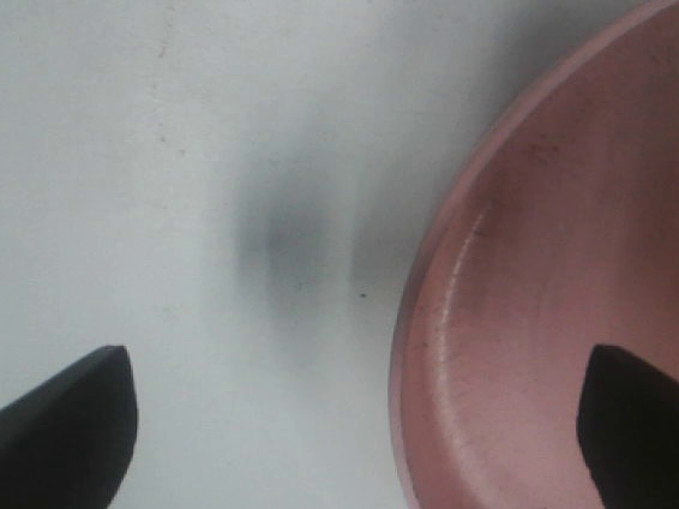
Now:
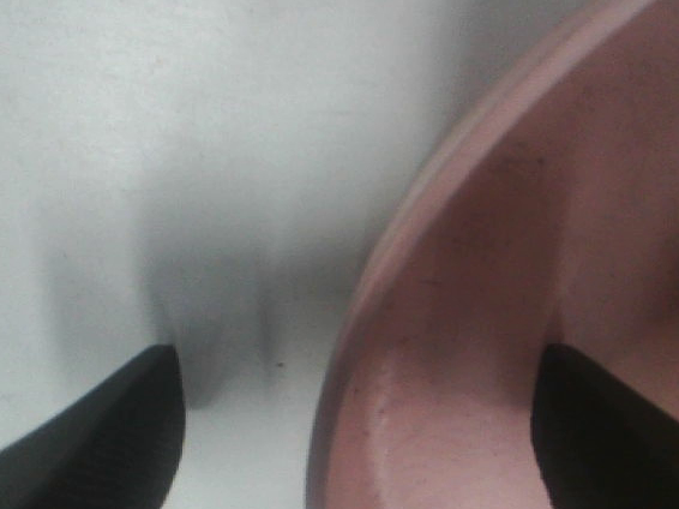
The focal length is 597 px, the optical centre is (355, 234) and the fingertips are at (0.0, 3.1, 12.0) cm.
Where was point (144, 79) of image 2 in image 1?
[292, 86]
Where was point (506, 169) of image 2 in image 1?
[532, 153]
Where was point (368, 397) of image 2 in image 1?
[432, 311]
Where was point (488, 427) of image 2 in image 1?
[513, 351]
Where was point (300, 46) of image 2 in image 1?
[398, 69]
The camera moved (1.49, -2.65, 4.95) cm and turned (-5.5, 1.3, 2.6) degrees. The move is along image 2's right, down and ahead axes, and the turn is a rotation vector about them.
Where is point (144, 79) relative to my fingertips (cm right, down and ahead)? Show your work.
Same point in image 1: (292, 86)
Lens distortion: small
Without the rotation = (292, 86) rotated by (5.5, -1.3, -2.6) degrees = (268, 26)
Disparity in x = 268 − 144 = 124 px
Pixels from centre = 268 − 355 = -87 px
Depth = (focal length × move right − pixels from centre × move ahead) ÷ disparity = (597 × 1.49 − (-87) × 4.95) ÷ 124 = (889.53 − (-430.65)) ÷ 124 = 1320.18 ÷ 124 = 10.6 cm
Right of the camera = (x − centre x) × depth ÷ focal length = (144 − 355) × 10.6 ÷ 597 = -3.7 cm
Down from the camera = (y − centre y) × depth ÷ focal length = (79 − 234) × 10.6 ÷ 597 = -2.8 cm
Offset = (right, down, depth) − fingertips = (-3.7, -2.8, 10.6) − (0.0, 3.1, 12.0) = (-3.7, -5.9, -1.4) cm
Between the fingers? no
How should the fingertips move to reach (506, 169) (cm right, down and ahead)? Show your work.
Same point in image 1: (532, 153)
Lens distortion: small
Without the rotation = (532, 153) rotated by (5.5, -1.3, -2.6) degrees = (515, 87)
Disparity in y = 87 − 169 = -82 px
Pixels from centre = 87 − 234 = -147 px
Depth = (focal length × move down − pixels from centre × move ahead) ÷ disparity = (597 × (-2.65) − (-147) × 4.95) ÷ (-82) = (-1582.05 − (-727.65)) ÷ (-82) = -854.4 ÷ (-82) = 10.4 cm
Right of the camera = (x − centre x) × depth ÷ focal length = (506 − 355) × 10.4 ÷ 597 = 2.6 cm
Down from the camera = (y − centre y) × depth ÷ focal length = (169 − 234) × 10.4 ÷ 597 = -1.1 cm
Offset = (right, down, depth) − fingertips = (2.6, -1.1, 10.4) − (0.0, 3.1, 12.0) = (2.6, -4.2, -1.6) cm
Between the fingers? no
